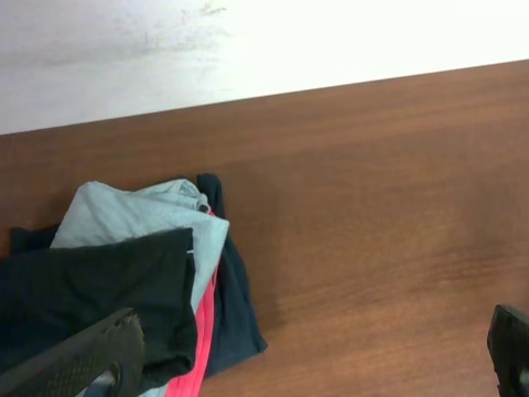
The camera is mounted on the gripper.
<question>Quick check: fingertips to the black T-shirt at <75, 298>, along the approach axis, how far? Report lengths in inches.</question>
<answer>6.9 inches</answer>
<question>Quick check: fingertips to the light grey-blue garment at <130, 215>, along the approach axis, how far? Report lengths in inches.</question>
<answer>10.3 inches</answer>
<question>State whether the light grey-blue garment at <130, 215> appears left or right of the gripper.</question>
<answer>Left</answer>
